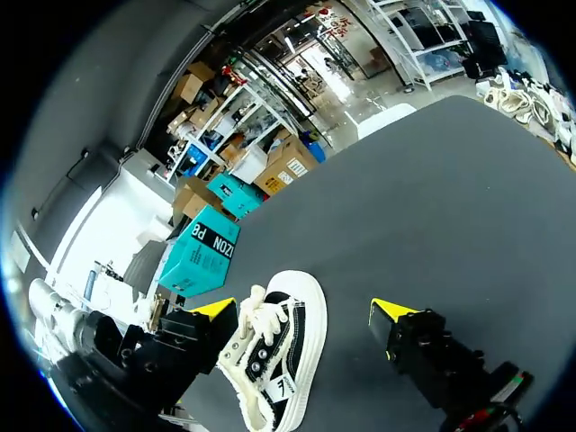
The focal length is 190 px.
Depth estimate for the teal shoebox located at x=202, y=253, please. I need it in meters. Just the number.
0.483
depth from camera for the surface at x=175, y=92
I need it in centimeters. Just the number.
183.2
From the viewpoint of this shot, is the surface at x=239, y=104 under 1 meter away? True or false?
false
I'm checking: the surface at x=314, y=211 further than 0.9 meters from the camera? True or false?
false
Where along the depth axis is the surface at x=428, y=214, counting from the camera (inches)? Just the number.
8.8
